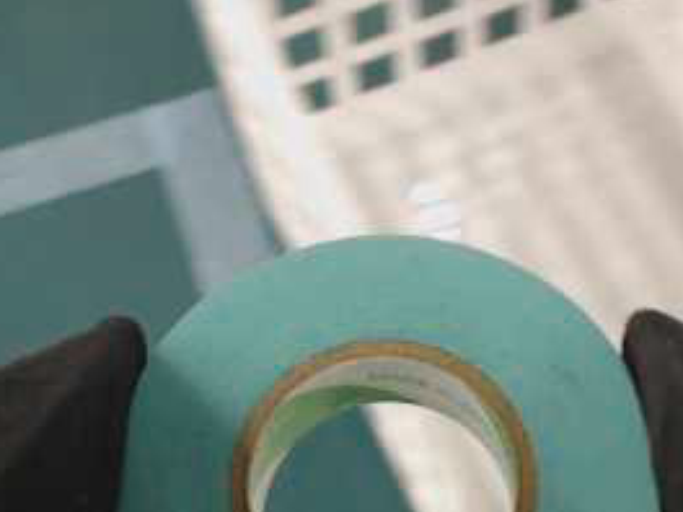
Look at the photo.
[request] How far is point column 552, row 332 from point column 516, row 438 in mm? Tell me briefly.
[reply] 12 millimeters
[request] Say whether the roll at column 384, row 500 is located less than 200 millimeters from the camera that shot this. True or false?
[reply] false
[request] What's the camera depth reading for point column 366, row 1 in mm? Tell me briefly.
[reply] Around 357 millimeters.
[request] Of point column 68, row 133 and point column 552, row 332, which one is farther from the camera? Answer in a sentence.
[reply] Point column 68, row 133, it's more distant.
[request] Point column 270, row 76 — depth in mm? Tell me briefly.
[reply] About 244 millimeters.
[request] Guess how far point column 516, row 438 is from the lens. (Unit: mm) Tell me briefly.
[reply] 145 millimeters.
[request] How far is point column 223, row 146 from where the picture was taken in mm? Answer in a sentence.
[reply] I'd estimate 396 millimeters.
